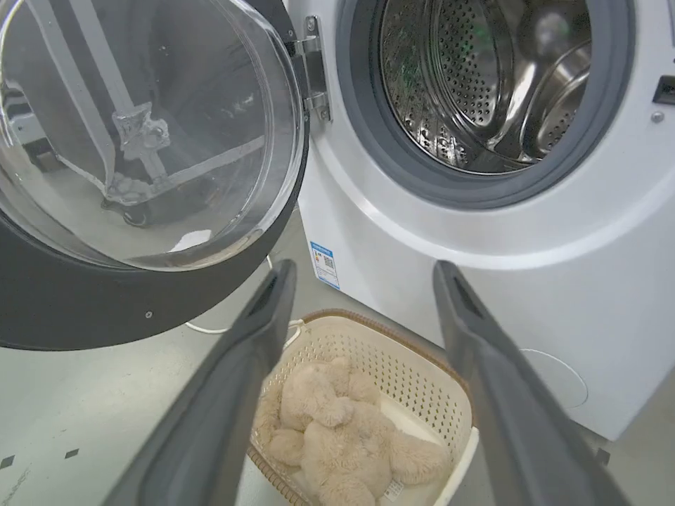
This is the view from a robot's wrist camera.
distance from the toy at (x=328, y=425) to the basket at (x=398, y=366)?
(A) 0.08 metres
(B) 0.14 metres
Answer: (B) 0.14 metres
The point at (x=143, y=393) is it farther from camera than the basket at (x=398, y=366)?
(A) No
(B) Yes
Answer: (B) Yes
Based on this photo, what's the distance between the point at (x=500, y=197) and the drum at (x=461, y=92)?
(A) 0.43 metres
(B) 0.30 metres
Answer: (A) 0.43 metres
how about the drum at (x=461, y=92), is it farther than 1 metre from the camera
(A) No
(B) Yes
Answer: (A) No
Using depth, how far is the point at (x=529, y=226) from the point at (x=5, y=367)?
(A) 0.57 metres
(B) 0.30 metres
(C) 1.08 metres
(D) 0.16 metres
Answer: (C) 1.08 metres
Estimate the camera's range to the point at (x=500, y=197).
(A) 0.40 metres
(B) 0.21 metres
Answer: (A) 0.40 metres
